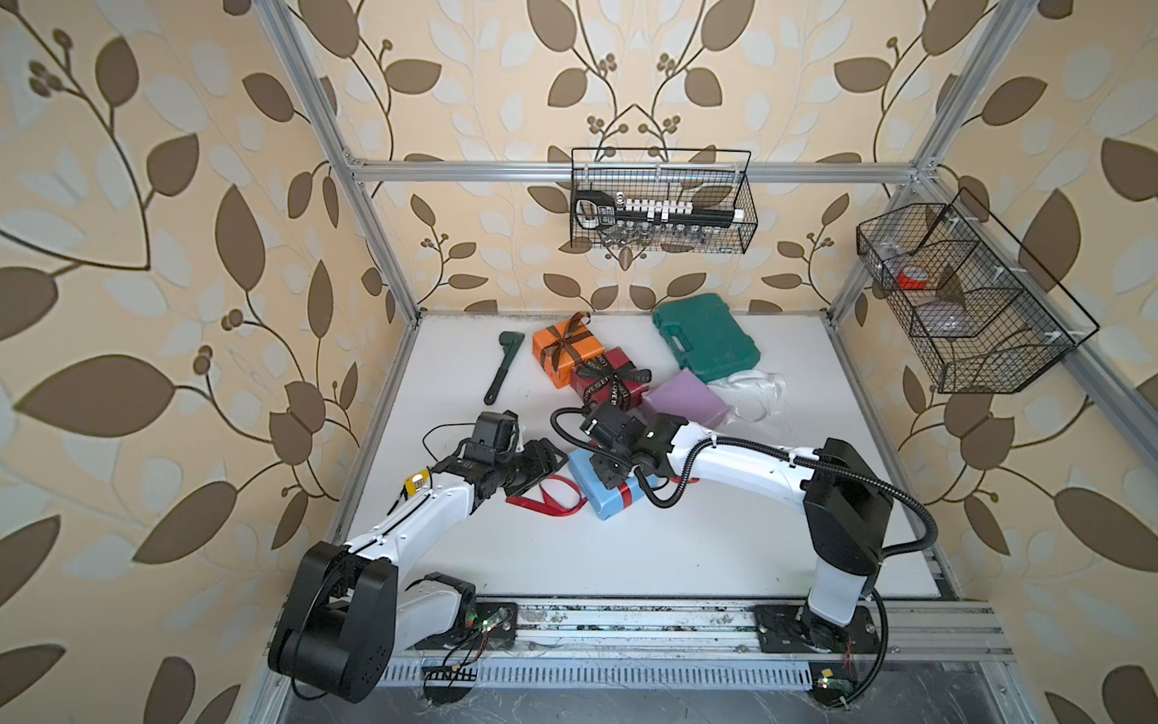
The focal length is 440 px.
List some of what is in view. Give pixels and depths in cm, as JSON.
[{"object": "aluminium front rail", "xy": [588, 631], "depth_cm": 76.2}, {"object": "green plastic tool case", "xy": [701, 332], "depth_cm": 112.8}, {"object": "orange gift box", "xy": [559, 346], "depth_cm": 103.4}, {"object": "black printed ribbon bow", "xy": [590, 369], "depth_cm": 99.9}, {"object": "brown ribbon bow", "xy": [574, 332], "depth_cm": 108.5}, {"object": "red object in basket", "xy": [910, 277], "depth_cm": 81.8}]
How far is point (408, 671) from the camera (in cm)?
71.8
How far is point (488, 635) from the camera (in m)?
0.74
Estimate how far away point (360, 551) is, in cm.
44.9
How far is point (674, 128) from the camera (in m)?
0.88
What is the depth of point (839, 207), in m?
1.00
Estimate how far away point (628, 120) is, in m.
0.86
